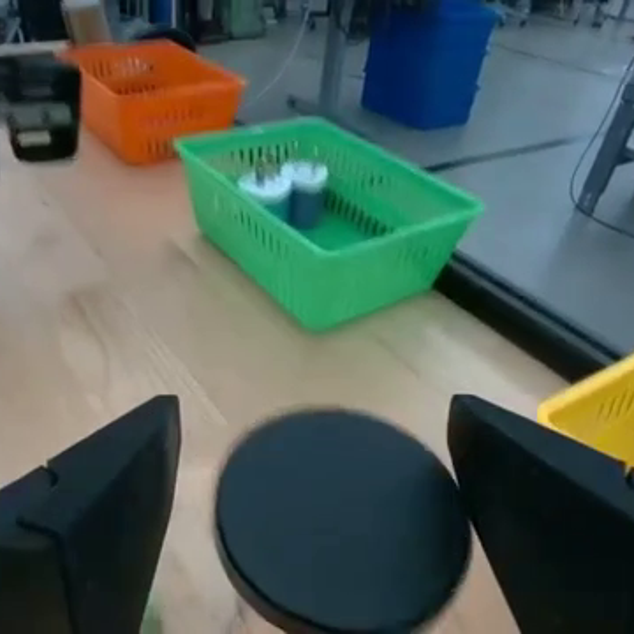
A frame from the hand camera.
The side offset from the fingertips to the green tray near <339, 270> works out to 3 cm right.
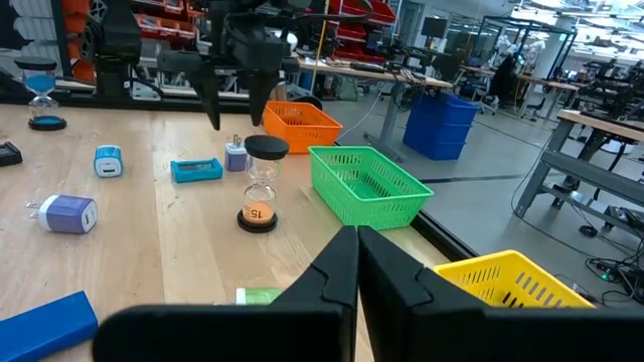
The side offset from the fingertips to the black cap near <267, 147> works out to 7 cm left.
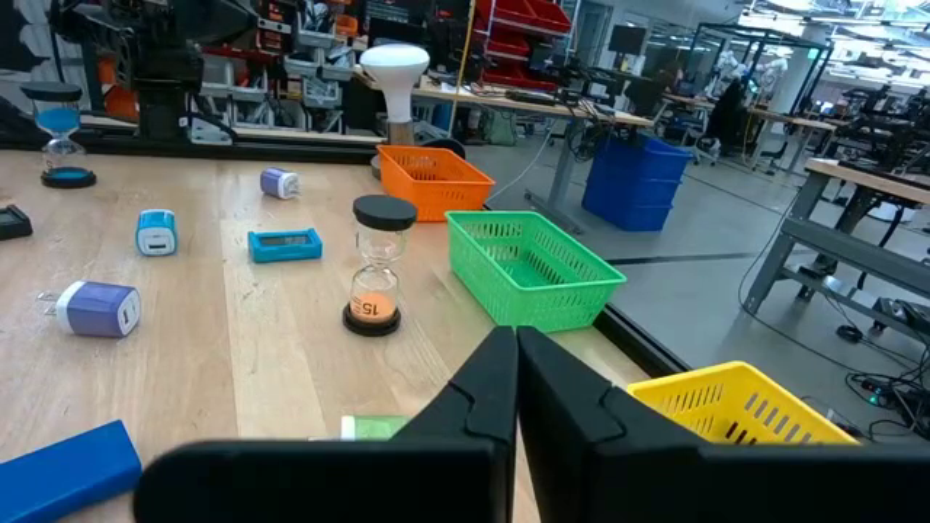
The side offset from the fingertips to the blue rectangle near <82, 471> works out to 19 cm left.
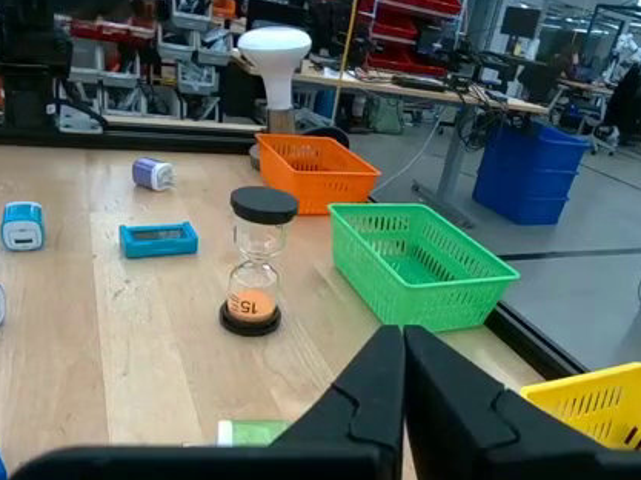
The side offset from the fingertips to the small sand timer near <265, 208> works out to 7 cm left.
